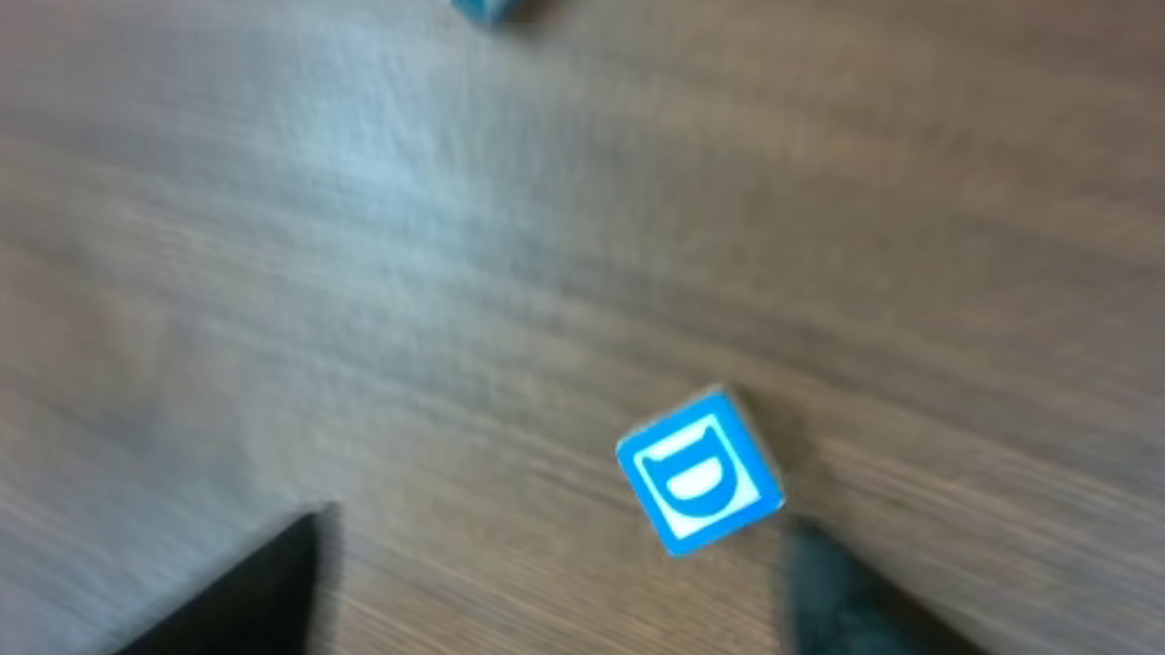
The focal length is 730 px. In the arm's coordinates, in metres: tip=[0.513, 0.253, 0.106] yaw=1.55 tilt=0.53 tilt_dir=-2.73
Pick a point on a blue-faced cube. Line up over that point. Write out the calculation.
Blue-faced cube: pixel (695, 462)
Going straight down, the gripper lands at: (646, 438)
Offset right in the image ≈ 0.013 m
Offset up in the image ≈ -0.005 m
Image right, in the arm's axes = (cos(yaw), sin(yaw)) = (cos(1.55), sin(1.55)) = (0.021, 1.000)
Image up, in the arm's axes = (-sin(yaw), cos(yaw)) = (-1.000, 0.021)
Move = offset right × image right + offset up × image up = 0.013 × (0.021, 1.000) + (-0.005) × (-1.000, 0.021) = (0.005, 0.013) m
Goal = tip + move = (0.513, 0.253) + (0.005, 0.013) = (0.518, 0.266) m
Distance to move = √(0.005² + 0.013²) = 0.014 m
Lined up to begin with (within 0.02 m)? 0.014 < 0.02, so yes
